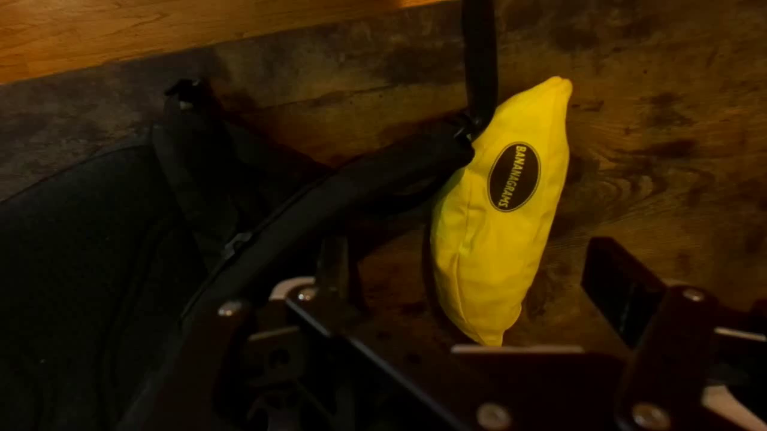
- In the camera's frame, with x right, y down, z forward, what is the (x, y, z) position of the dark oval label in centimeters?
= (8.6, -2.9, 29.3)
- Give three numbers, x, y, z, in centimeters: the position of the yellow cloth pouch relative to the camera, with axes x right, y down, z forward.
= (7.5, -0.8, 30.0)
